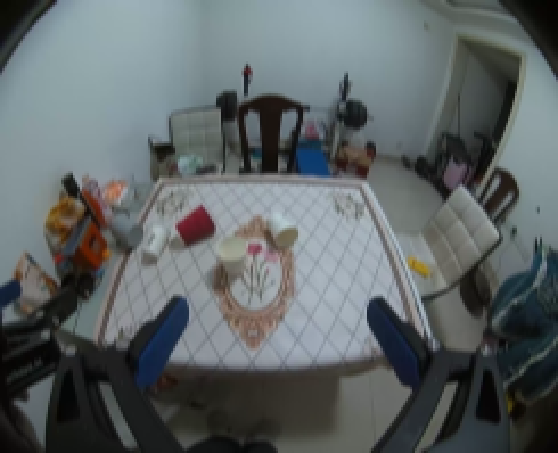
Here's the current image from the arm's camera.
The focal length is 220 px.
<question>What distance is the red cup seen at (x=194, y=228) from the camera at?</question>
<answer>approximately 0.593 meters</answer>
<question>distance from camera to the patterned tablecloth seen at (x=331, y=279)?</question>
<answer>approximately 0.572 meters</answer>
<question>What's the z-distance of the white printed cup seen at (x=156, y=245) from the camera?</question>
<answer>approximately 0.556 meters</answer>
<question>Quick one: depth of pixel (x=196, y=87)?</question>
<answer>approximately 1.650 meters</answer>
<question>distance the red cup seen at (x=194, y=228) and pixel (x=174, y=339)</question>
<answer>approximately 0.537 meters</answer>
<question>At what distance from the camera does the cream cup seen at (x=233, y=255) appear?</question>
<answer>approximately 0.509 meters</answer>
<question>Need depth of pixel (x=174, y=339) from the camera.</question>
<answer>approximately 0.095 meters</answer>
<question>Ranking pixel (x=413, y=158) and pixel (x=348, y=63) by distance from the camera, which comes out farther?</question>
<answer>pixel (x=413, y=158)</answer>
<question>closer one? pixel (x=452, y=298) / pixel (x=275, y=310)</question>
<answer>pixel (x=275, y=310)</answer>
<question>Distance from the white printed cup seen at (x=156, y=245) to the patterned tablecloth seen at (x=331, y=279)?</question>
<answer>approximately 0.509 meters</answer>
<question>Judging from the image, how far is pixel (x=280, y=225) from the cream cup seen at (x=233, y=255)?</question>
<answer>approximately 0.167 meters</answer>
